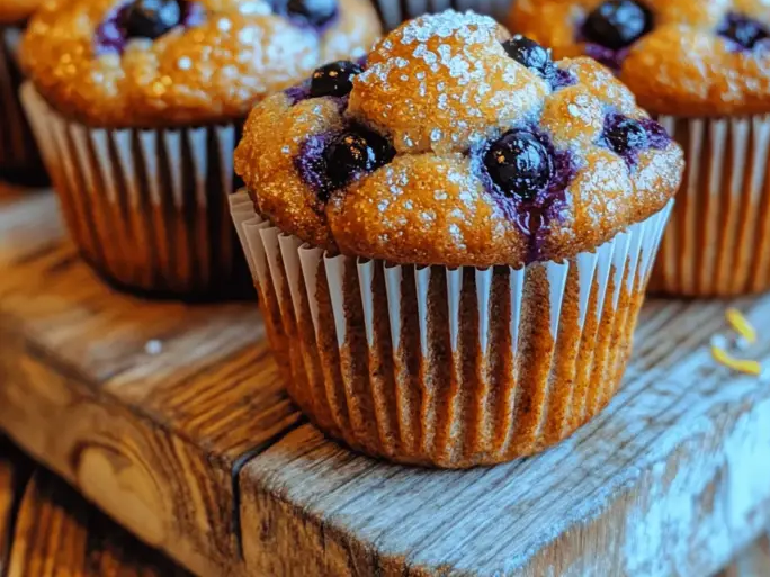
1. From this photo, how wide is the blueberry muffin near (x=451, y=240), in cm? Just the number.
6.7
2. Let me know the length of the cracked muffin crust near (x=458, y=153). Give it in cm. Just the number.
6.6
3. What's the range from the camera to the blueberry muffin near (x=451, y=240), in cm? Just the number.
25.9
